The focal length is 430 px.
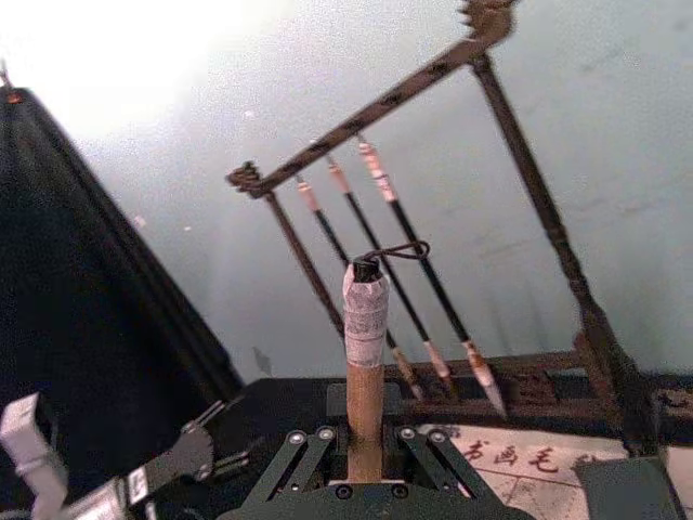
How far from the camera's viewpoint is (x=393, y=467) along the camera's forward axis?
0.134 m

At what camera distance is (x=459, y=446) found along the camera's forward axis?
0.453m

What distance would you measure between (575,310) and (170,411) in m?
0.904

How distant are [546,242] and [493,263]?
0.064 meters

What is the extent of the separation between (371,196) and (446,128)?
134mm

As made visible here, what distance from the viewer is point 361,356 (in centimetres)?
12.7

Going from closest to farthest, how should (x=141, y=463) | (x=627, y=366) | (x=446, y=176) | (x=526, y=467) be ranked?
1. (x=627, y=366)
2. (x=526, y=467)
3. (x=446, y=176)
4. (x=141, y=463)

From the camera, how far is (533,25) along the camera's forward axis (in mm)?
334

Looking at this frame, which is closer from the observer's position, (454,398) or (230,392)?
(454,398)

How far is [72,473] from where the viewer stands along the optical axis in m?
0.835

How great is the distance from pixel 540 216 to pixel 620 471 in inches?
6.64

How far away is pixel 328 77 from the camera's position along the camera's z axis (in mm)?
477

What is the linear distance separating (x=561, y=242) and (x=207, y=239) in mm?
687

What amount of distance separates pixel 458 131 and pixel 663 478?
1.031 feet

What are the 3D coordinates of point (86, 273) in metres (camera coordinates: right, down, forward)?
(-0.585, 0.030, 0.960)

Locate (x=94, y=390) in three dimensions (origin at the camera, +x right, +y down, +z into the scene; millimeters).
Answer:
(-531, 277, 900)

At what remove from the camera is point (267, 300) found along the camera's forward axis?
0.810m

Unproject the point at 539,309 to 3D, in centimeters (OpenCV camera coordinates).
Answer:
(21.2, 5.3, 45.9)

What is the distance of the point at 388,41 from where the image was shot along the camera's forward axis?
0.414 metres

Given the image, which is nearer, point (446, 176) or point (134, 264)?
point (446, 176)

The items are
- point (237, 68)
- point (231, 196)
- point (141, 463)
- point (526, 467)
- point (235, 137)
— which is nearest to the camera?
point (526, 467)

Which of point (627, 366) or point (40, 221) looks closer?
point (627, 366)

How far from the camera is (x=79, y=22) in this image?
728 millimetres
